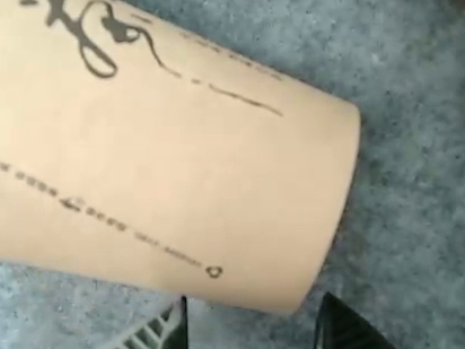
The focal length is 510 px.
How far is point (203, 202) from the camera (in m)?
0.097
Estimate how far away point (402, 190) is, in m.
0.149
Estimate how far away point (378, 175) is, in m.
0.150
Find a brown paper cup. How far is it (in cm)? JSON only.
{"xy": [67, 132], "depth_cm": 9.2}
